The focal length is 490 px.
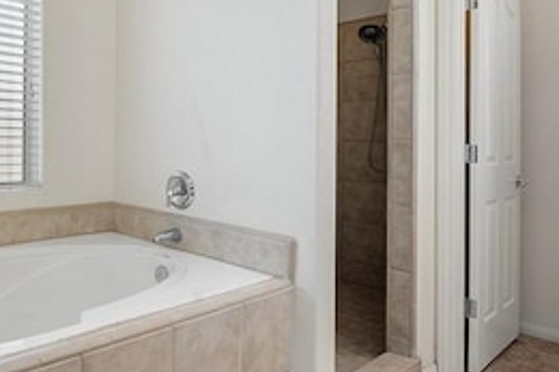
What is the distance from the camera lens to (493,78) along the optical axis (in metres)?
2.73

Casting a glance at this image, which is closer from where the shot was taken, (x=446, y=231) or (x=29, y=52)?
(x=29, y=52)

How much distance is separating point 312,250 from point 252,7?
877mm

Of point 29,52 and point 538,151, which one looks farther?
point 538,151

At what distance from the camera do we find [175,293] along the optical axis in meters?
1.50

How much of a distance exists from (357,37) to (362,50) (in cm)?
10

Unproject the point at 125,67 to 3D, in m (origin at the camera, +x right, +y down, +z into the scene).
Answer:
(-0.76, -0.58, 2.29)

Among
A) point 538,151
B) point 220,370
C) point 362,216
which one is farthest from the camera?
point 362,216

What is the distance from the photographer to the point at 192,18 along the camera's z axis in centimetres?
200

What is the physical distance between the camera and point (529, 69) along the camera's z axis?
10.7 feet

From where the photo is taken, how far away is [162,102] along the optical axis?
2139 millimetres

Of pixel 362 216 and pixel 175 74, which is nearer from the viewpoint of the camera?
pixel 175 74

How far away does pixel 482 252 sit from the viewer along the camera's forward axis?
2.69 m

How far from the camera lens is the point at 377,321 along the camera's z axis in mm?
3130

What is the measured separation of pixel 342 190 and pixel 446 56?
5.35ft

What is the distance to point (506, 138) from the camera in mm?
2946

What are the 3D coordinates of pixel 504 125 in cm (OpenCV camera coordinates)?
(101, -32, 290)

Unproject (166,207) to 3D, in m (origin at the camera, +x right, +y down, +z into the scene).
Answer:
(-0.52, 0.09, 2.16)

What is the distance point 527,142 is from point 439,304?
1237 millimetres

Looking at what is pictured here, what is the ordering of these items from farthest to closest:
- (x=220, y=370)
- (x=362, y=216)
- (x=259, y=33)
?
(x=362, y=216)
(x=259, y=33)
(x=220, y=370)

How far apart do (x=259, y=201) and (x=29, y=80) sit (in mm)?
1161

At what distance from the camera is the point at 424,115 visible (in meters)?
2.41

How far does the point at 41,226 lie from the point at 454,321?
6.14 ft
